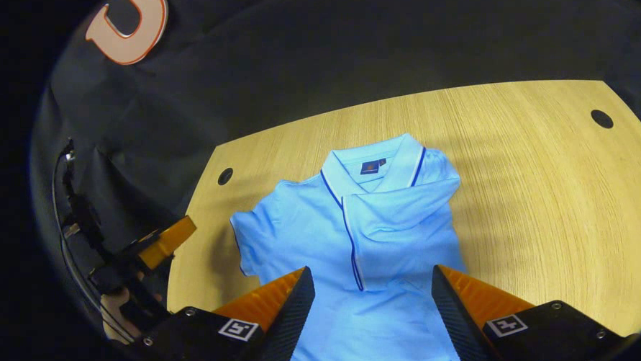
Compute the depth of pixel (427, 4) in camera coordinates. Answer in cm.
21.9cm.
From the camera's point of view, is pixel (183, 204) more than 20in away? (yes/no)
Yes.
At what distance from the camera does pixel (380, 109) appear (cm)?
43.9cm.
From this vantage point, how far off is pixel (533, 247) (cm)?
17.1cm.
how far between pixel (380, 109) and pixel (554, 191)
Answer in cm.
36.5cm.
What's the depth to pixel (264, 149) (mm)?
542mm.
